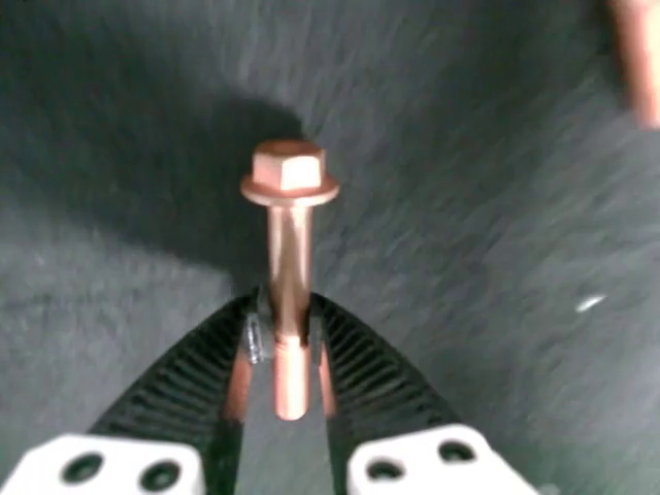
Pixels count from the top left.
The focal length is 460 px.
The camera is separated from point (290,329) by 122 mm.
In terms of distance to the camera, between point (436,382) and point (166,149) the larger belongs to point (436,382).
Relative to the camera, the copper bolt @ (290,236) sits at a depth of 109 mm.
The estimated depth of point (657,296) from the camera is 130 mm.
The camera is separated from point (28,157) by 114 mm.
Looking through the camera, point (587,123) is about 104 mm away.
